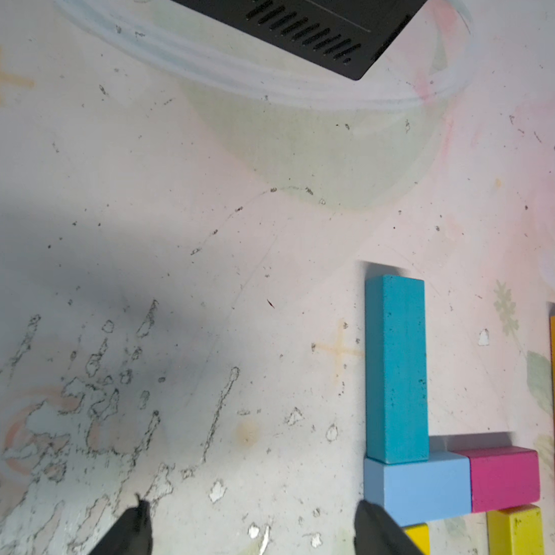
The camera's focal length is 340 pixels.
1. Checking: how far is the yellow block at pixel [516, 550] from the light blue block at pixel [395, 403], in cm? Format: JSON
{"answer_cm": 11.9}
2. I need the width of the light blue block at pixel [395, 403]. Use cm. Format: JSON
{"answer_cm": 3.1}
3. How far from the camera would you say the light blue block at pixel [395, 403] is, in cm? Format: JSON
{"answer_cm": 16.9}
